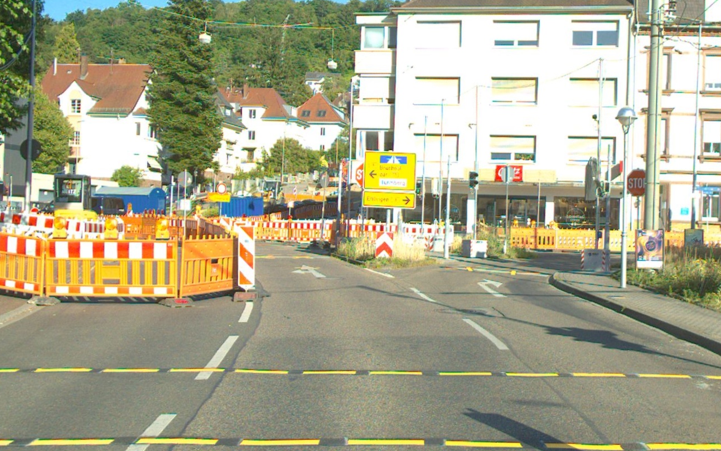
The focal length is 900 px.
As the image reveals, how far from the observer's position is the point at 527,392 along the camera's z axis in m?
7.87

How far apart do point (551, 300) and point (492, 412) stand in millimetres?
10411

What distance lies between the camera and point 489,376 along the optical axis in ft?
28.4

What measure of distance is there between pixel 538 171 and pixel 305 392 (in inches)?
1579

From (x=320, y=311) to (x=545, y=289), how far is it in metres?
7.28

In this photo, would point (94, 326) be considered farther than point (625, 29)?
No

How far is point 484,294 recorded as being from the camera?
18.2 metres

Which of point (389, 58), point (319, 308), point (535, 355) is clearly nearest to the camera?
point (535, 355)

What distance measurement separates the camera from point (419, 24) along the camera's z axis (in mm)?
49707

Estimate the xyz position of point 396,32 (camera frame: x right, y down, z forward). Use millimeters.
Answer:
(2018, -10212, 49979)

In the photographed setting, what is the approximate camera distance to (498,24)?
48.7 metres

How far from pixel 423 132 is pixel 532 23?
8.16 metres

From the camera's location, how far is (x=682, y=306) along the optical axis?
1514 centimetres

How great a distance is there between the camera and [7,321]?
1320cm

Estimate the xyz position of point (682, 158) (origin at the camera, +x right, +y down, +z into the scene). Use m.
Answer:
(17.05, -3.38, 46.70)

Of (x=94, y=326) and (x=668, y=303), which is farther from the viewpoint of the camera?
(x=668, y=303)

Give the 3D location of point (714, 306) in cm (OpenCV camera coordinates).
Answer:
(608, 133, 1514)

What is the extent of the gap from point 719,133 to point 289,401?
4421cm

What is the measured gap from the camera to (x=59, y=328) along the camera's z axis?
40.6 ft

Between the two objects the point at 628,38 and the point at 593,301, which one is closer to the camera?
the point at 593,301

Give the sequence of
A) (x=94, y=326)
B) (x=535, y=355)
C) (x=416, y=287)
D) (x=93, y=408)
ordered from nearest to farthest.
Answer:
(x=93, y=408)
(x=535, y=355)
(x=94, y=326)
(x=416, y=287)

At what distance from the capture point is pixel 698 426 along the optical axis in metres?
6.71

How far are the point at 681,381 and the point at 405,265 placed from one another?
18048 millimetres
